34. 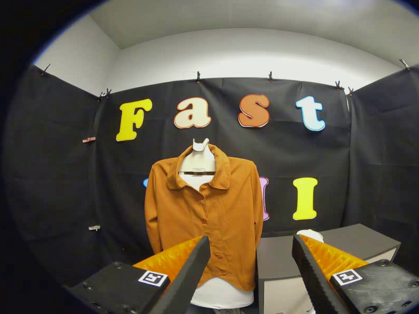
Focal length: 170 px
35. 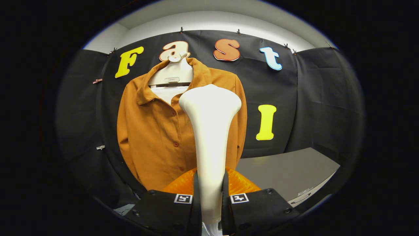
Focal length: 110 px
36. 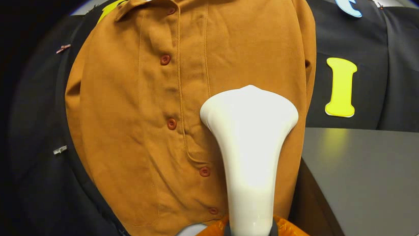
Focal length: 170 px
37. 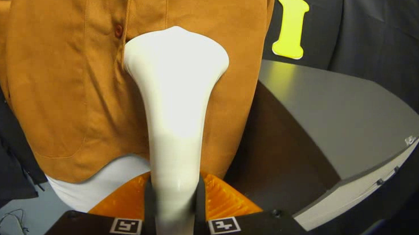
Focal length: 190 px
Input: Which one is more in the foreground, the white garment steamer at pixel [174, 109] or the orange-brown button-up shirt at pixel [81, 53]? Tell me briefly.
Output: The white garment steamer, by the look of it.
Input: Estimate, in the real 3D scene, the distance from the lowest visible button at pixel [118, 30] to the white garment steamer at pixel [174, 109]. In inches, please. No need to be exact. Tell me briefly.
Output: About 5 in.
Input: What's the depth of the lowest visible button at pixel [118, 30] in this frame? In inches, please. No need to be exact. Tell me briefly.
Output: 6 in from the camera.
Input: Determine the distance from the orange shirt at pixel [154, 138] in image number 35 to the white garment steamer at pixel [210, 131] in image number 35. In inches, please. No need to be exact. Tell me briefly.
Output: Estimated: 9 in.
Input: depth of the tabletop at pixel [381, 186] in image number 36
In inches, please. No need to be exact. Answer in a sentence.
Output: That's 3 in.
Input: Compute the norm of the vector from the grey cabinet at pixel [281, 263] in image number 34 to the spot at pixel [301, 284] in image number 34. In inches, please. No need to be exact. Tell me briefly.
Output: Roughly 4 in.
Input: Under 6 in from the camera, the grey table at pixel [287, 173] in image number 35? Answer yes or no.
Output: no
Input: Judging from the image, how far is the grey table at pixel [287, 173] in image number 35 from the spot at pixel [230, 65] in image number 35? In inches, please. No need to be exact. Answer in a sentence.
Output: It comes to 31 in.
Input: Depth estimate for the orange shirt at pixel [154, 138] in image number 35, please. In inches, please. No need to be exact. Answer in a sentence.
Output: The depth is 11 in.
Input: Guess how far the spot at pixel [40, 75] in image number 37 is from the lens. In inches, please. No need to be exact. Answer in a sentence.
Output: It's about 6 in away.
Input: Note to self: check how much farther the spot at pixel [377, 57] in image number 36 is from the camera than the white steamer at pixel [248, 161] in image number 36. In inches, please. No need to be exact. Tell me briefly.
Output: Around 13 in deeper.
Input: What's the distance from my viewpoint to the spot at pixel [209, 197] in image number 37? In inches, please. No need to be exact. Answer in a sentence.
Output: I'd estimate 4 in.
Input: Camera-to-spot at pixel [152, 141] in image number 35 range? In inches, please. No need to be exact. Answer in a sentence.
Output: Its depth is about 11 in.
